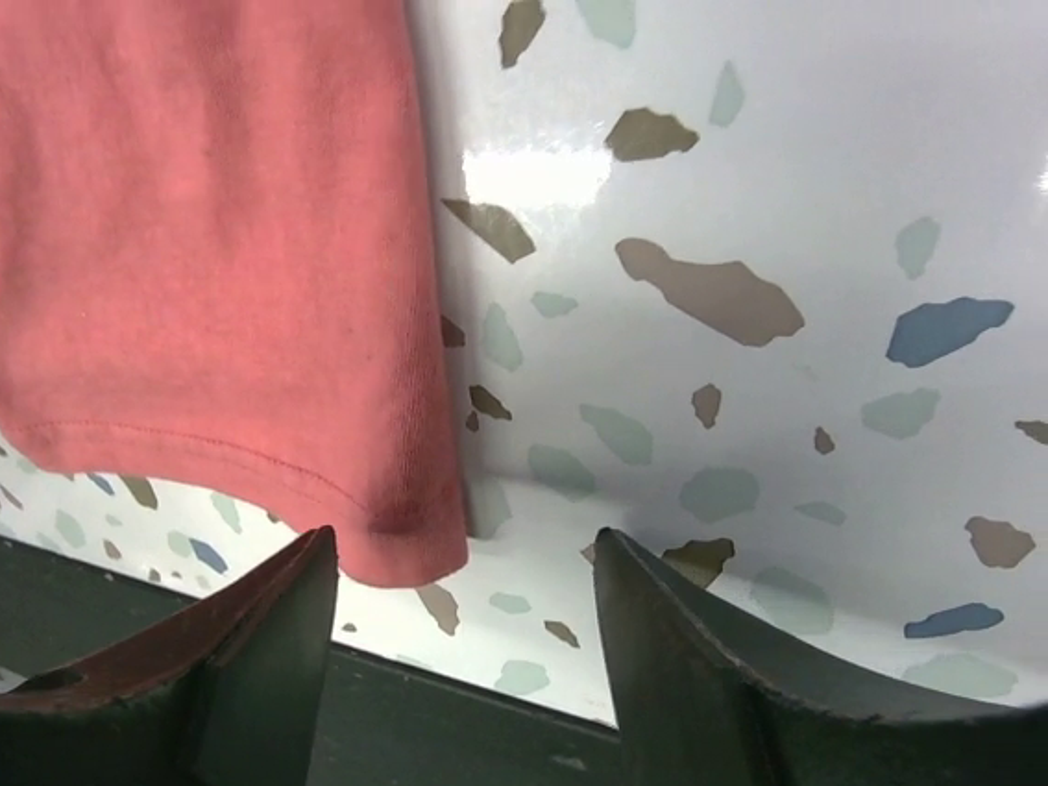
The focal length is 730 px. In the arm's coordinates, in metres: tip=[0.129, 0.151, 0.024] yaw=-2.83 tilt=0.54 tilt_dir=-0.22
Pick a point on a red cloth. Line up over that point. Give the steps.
Red cloth: at (163, 198)
Spot straight below the gripper: (503, 492)
Offset right in the picture ≈ -0.078 m
Offset up in the picture ≈ 0.058 m
Picture right, in the arm's axes = (cos(yaw), sin(yaw)) = (cos(-2.83), sin(-2.83)) = (-0.952, -0.307)
Picture up, in the arm's axes = (-sin(yaw), cos(yaw)) = (0.307, -0.952)
Move = offset right · picture right + offset up · picture up = -0.078 · (-0.952, -0.307) + 0.058 · (0.307, -0.952) = (0.092, -0.031) m
New position = tip + move = (0.129, 0.151) + (0.092, -0.031) = (0.221, 0.120) m
Distance to move = √(0.092² + (-0.031)²) = 0.097 m
Lined up before moving (within 0.02 m)? 0.097 ≥ 0.02, so no
